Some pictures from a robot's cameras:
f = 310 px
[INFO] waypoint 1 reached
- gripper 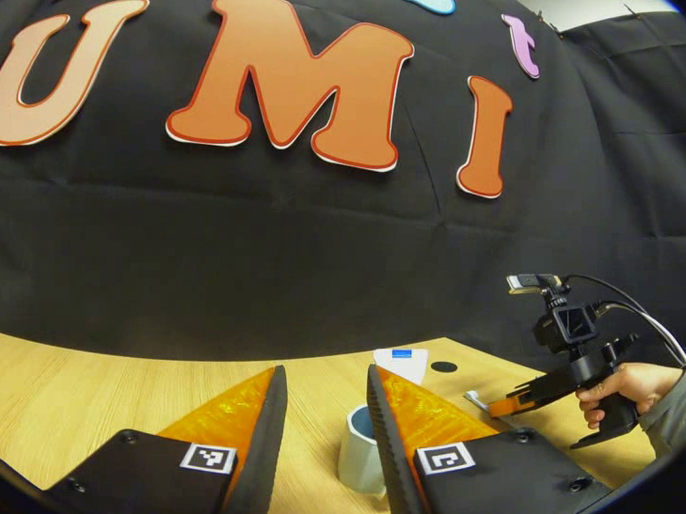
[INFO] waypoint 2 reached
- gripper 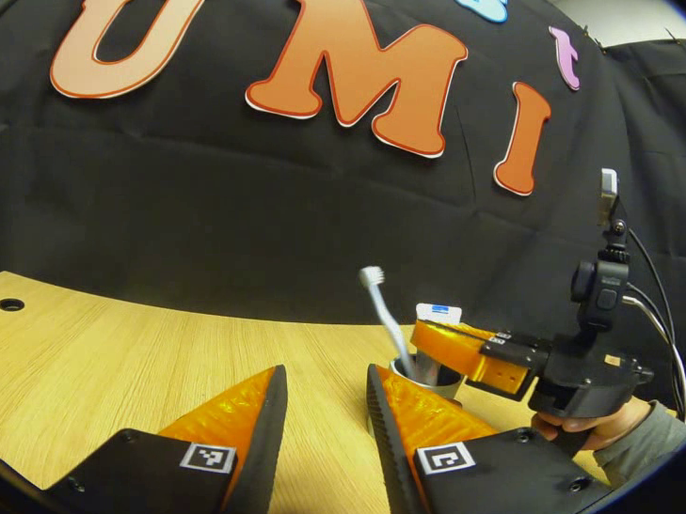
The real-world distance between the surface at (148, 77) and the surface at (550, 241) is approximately 967 millimeters.
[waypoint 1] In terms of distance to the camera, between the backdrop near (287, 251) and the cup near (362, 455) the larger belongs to the backdrop.
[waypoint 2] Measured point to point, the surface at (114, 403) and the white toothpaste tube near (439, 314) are 375 millimeters apart.
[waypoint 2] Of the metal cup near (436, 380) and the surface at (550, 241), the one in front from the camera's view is the metal cup near (436, 380).
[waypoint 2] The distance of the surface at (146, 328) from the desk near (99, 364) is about 132 millimeters.
